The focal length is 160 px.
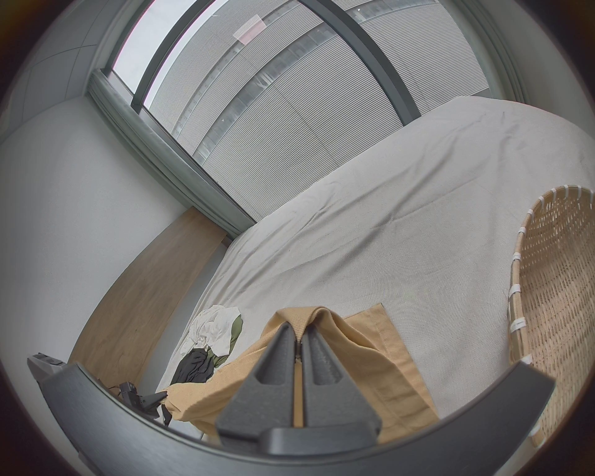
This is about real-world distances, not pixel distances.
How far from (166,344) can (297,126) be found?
1.527m

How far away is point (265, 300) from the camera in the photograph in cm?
43.7

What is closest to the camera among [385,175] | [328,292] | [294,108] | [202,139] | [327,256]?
[328,292]

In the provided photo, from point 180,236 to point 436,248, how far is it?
4.406 ft

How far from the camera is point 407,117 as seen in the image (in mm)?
679

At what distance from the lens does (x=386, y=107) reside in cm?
72.6

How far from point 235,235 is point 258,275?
2.893ft

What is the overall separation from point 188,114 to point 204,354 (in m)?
1.482

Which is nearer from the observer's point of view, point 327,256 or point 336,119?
point 327,256

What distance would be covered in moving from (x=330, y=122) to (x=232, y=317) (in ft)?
3.633

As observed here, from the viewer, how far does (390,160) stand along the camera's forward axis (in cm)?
50.4

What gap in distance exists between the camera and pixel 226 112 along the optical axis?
2.841 ft

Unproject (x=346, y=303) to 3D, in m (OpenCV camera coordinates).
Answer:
(0.086, 0.115, 0.266)

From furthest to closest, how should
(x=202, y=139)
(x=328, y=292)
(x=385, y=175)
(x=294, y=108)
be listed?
(x=202, y=139), (x=294, y=108), (x=385, y=175), (x=328, y=292)

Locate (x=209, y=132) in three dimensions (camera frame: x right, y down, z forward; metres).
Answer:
(-0.653, -0.778, 0.962)

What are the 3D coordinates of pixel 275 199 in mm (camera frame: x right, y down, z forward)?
(-170, -300, 1203)

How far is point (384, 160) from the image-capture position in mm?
541

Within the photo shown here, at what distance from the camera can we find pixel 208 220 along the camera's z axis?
125.5 centimetres

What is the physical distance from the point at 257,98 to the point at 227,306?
116.5 centimetres

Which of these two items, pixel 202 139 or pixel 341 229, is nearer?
pixel 341 229

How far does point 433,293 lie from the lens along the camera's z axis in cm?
17.4

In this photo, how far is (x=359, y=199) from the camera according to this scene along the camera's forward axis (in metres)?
0.470

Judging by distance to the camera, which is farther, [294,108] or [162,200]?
[162,200]
